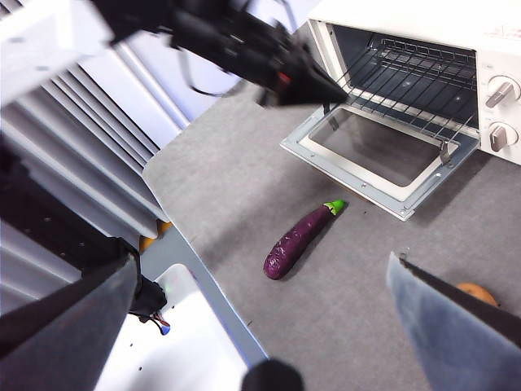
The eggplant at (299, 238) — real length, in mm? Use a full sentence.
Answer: The estimated length of the eggplant at (299, 238) is 159 mm.
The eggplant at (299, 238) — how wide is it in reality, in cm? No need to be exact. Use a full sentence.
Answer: For the eggplant at (299, 238), the width is 4 cm.
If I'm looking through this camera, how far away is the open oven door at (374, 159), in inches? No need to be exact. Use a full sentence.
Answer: The depth of the open oven door at (374, 159) is 25 in.
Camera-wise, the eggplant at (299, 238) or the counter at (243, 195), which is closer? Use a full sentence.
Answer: The nearer to the camera, of the eggplant at (299, 238) and the counter at (243, 195), is the eggplant.
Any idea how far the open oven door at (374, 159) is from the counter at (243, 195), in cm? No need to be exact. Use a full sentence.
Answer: Measured in 3D, the distance from the open oven door at (374, 159) to the counter at (243, 195) is 25 cm.
